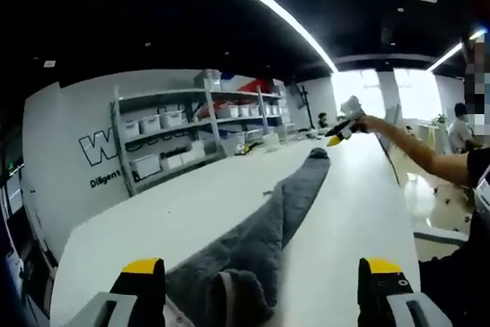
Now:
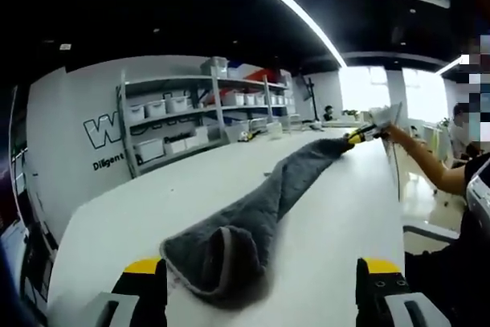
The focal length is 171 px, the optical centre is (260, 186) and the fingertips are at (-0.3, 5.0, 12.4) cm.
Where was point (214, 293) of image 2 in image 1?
out of view
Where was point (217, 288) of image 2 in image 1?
out of view
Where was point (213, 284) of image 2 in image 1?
out of view
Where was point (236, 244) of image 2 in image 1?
[239, 290]
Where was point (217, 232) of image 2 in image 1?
[217, 277]
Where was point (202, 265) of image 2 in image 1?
[204, 308]
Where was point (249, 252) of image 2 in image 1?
[255, 296]
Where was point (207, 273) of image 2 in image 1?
[211, 317]
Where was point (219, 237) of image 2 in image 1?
[220, 283]
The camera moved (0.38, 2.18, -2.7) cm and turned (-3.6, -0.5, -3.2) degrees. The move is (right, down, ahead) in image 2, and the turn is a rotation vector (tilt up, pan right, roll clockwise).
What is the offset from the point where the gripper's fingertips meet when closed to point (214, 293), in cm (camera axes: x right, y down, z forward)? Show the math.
Match in image 1: out of view, so can't triangulate
Depth: about 14.3 cm
Right of the camera: about -4.6 cm
Down from the camera: about 10.7 cm
Offset = (right, down, depth) - fingertips = (-4.6, 10.7, 14.3) - (-0.3, 5.0, 12.4) = (-4.3, 5.7, 1.9) cm
Between the fingers? no
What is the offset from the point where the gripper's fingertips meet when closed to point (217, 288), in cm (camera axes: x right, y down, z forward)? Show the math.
Match in image 1: out of view, so can't triangulate
Depth: about 14.3 cm
Right of the camera: about -4.3 cm
Down from the camera: about 10.1 cm
Offset = (right, down, depth) - fingertips = (-4.3, 10.1, 14.3) - (-0.3, 5.0, 12.4) = (-4.0, 5.1, 1.9) cm
Between the fingers? no
